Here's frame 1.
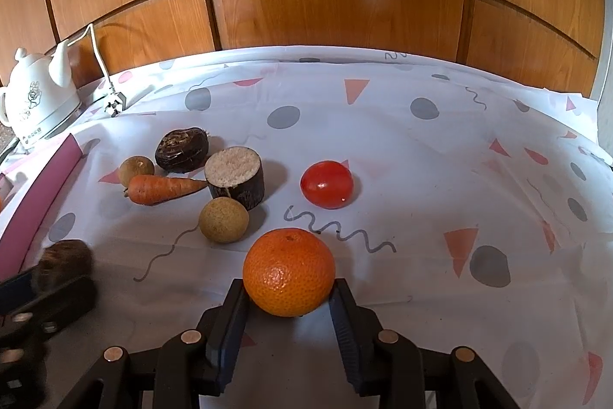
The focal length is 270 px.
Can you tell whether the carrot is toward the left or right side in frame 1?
Left

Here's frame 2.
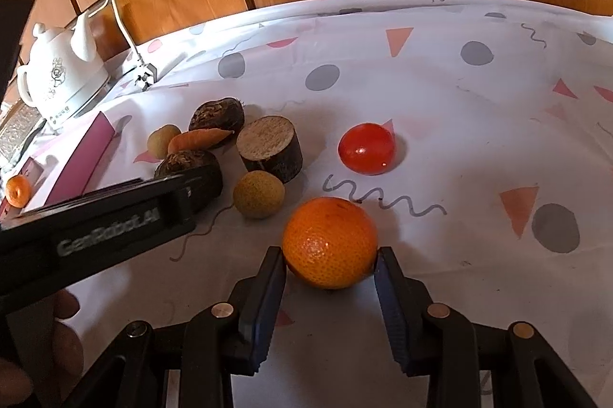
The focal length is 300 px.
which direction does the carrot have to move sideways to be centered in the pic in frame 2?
Right

